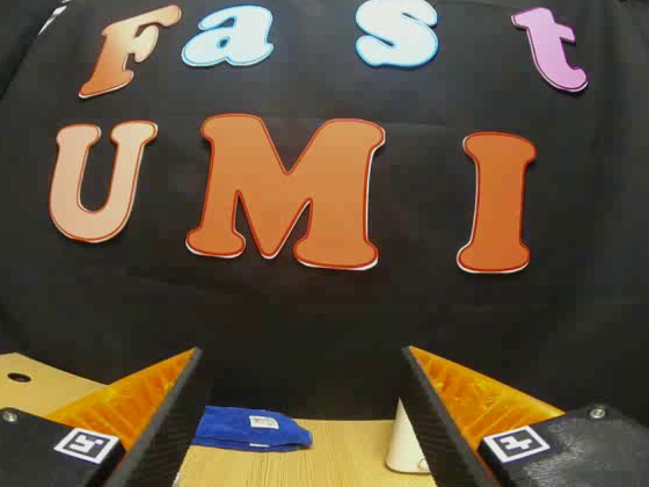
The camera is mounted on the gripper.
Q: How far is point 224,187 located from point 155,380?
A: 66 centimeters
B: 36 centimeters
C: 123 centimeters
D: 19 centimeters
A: A
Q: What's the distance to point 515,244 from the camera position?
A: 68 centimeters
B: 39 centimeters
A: A
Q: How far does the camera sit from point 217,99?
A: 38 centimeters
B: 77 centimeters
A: B
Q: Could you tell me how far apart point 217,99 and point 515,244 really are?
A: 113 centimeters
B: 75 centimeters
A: B
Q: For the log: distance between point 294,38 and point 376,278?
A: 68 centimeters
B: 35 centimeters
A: A
